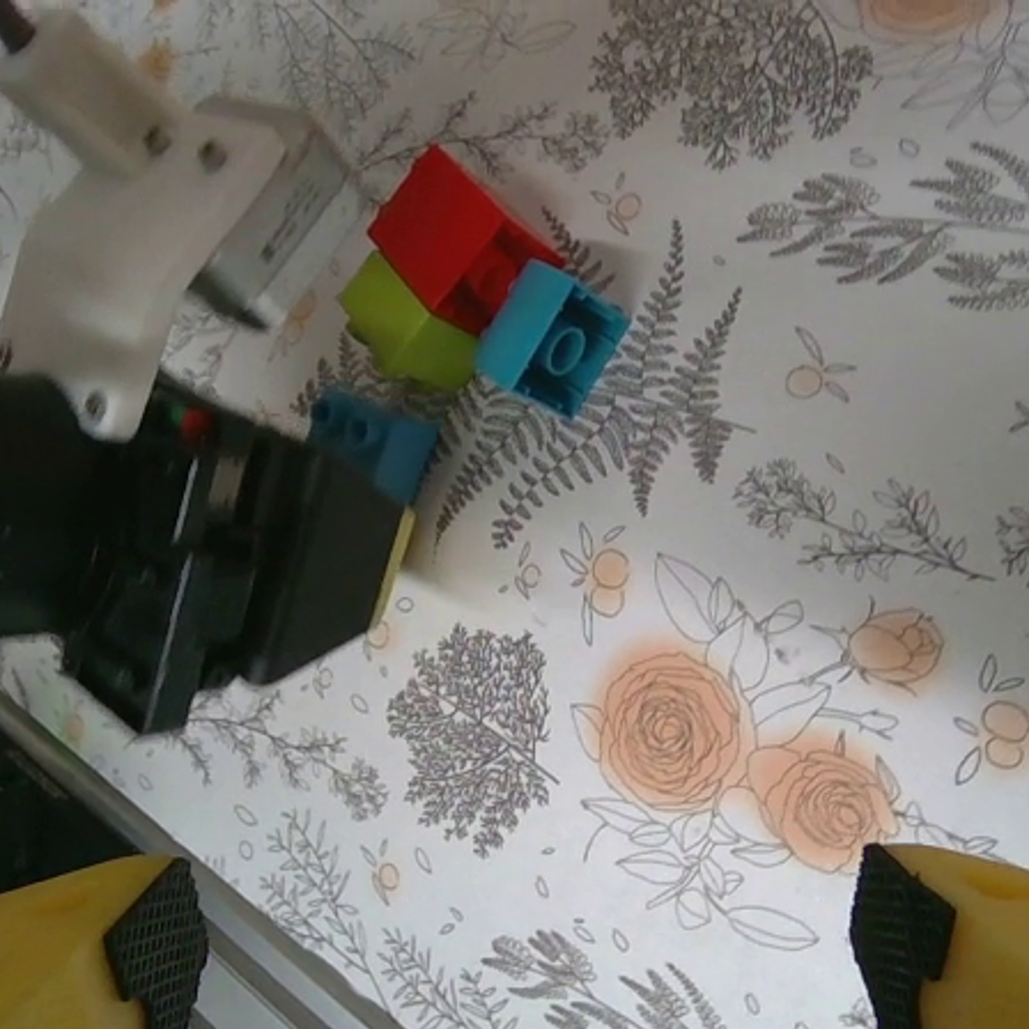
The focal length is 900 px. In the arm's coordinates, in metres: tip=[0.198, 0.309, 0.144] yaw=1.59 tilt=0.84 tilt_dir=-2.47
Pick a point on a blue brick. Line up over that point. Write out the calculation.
Blue brick: at (547, 345)
Where the gripper would land: (847, 798)
Offset right in the image: about -0.056 m
Offset up in the image: about 0.111 m
Image right, in the arm's axes = (cos(yaw), sin(yaw)) = (cos(1.59), sin(1.59)) = (-0.019, 1.000)
Image up, in the arm's axes = (-sin(yaw), cos(yaw)) = (-1.000, -0.019)
Move = offset right * image right + offset up * image up = -0.056 * (-0.019, 1.000) + 0.111 * (-1.000, -0.019) = (-0.110, -0.058) m
Target = tip + move = (0.198, 0.309) + (-0.110, -0.058) = (0.088, 0.251) m
Distance to move = sqrt((-0.110)^2 + (-0.058)^2) = 0.124 m
Lined up to begin with (within 0.02 m)? 0.124 >= 0.02, so no
